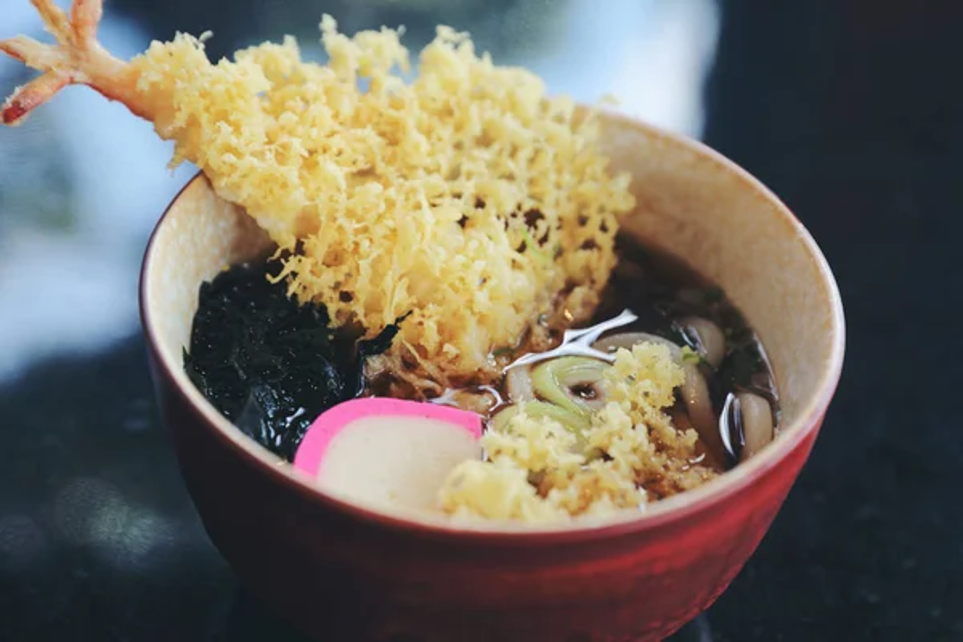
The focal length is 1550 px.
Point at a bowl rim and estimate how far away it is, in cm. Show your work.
Position in the image: (528, 530)
Edges: (220, 438), (837, 386)
Apparent size = √((837 − 220)² + (438 − 386)²) = 619 px
True size ≈ 13.3 cm
Depth = focal length × true size / apparent size = 1550 × 13.3 / 619 = 33.3 cm
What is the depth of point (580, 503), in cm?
35.3
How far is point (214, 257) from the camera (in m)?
0.423
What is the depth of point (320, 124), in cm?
41.9
